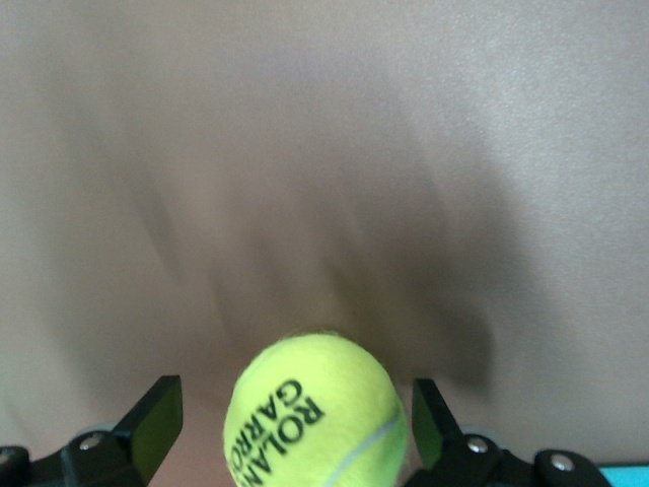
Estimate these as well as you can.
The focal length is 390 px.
Question: How far is the ball at (316,411) located from the spot at (603,299)? Answer in cm. Just the number.
Answer: 11.1

Question: Can you estimate how far the spot at (330,205) is from the spot at (446,383)? Answer in cm. Just the number.
Answer: 8.9

Question: I need to know if the ball at (316,411) is closer than 6 cm to the camera. Answer yes or no.
Answer: no

Question: Tell me how far it is between the spot at (104,363) and the spot at (423,458). Answer in cm. Just the number.
Answer: 17.3

Question: What's the range from the camera to the spot at (423,458)? Answer in cm. Just the number.
Answer: 13.1

Question: Find the depth of the spot at (603,299). Answer in cm. Just the number.
Answer: 14.2

Question: From the viewpoint of this shot, is the spot at (330,205) under 7 cm away? Answer yes or no.
Answer: no

